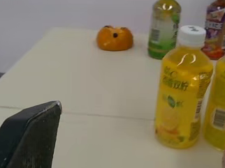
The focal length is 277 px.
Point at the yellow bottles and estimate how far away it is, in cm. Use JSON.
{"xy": [184, 90], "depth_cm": 31.2}
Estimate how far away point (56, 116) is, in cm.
9.8
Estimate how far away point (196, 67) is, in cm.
30.5
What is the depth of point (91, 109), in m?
0.424
